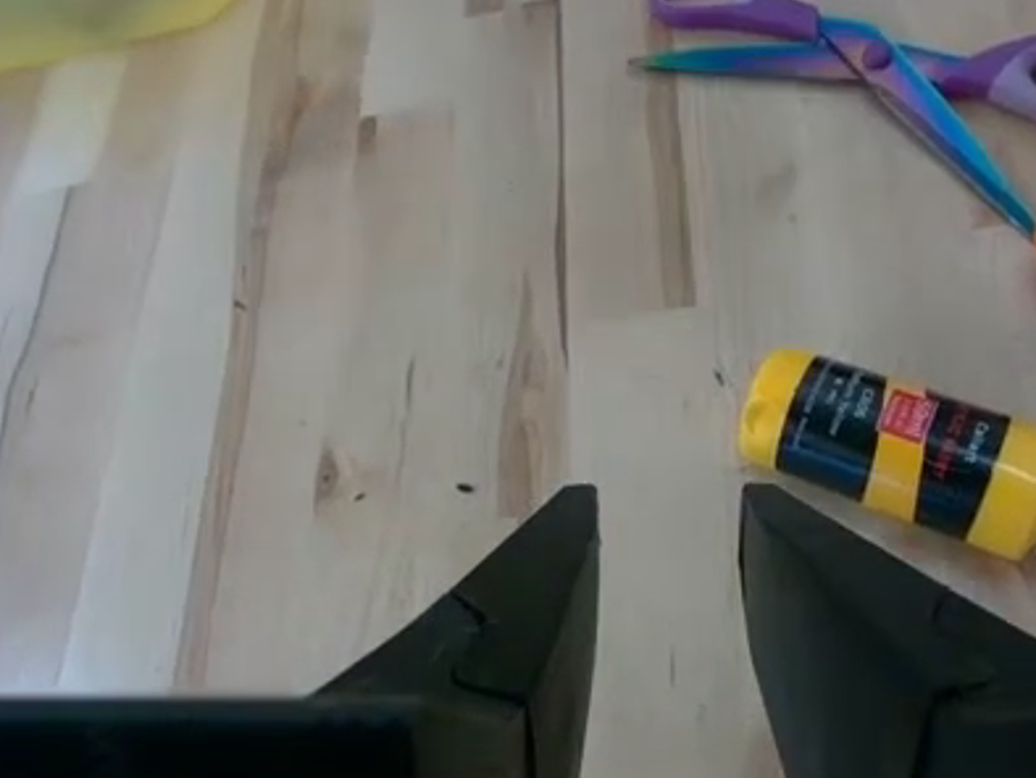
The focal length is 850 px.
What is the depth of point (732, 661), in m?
0.227
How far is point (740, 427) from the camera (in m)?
0.253
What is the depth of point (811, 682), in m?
0.081
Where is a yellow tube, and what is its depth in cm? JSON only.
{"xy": [974, 474], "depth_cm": 20.1}
